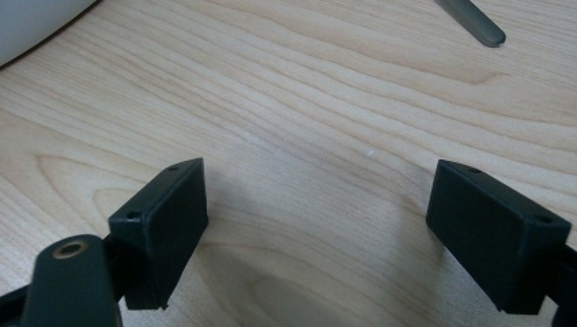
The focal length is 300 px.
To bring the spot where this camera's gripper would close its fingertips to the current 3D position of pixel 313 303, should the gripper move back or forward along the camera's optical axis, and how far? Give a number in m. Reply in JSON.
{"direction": "back", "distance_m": 0.018}

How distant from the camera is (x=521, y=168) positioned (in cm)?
11.4

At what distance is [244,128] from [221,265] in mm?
55

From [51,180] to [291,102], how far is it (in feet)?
0.334

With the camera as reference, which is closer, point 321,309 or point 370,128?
point 321,309

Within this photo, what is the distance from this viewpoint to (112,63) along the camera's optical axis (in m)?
0.144

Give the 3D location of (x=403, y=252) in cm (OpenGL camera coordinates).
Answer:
(3.9, -3.1, -10.1)

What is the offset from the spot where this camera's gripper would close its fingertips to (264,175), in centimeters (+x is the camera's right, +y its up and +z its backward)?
(-1.8, 0.2, -0.2)

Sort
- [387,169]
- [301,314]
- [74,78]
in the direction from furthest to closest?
1. [74,78]
2. [387,169]
3. [301,314]

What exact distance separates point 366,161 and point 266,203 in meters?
0.043

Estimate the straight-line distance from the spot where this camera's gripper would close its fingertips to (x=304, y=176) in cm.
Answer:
0.4

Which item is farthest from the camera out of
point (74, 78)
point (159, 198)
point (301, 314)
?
point (74, 78)

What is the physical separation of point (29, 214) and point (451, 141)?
0.166 meters

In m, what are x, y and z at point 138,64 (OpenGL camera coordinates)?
(-0.073, 0.048, -0.143)

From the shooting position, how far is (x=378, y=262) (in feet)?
0.327

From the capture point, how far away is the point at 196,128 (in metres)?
0.125

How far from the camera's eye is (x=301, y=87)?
134mm

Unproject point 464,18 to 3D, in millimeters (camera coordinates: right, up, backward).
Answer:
(89, 73, -148)

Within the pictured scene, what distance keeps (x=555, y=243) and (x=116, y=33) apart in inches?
7.53

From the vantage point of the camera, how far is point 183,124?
0.126 metres

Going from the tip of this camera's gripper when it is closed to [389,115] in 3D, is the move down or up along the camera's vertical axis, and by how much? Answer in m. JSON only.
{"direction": "up", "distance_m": 0.027}

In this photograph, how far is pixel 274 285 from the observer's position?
97 millimetres

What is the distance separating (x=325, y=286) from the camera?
96 mm

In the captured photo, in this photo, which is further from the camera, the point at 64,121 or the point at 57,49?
the point at 57,49

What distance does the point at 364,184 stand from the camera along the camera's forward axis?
11.2 cm

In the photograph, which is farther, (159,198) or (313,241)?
(313,241)

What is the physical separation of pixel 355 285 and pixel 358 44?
0.111m
